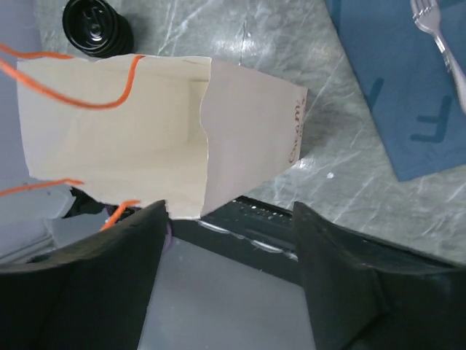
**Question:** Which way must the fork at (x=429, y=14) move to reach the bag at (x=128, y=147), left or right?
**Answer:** Left.

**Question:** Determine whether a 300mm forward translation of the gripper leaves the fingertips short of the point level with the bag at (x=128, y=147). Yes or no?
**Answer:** No.

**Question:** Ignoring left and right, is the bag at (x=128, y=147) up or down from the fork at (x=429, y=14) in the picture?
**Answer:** Down.

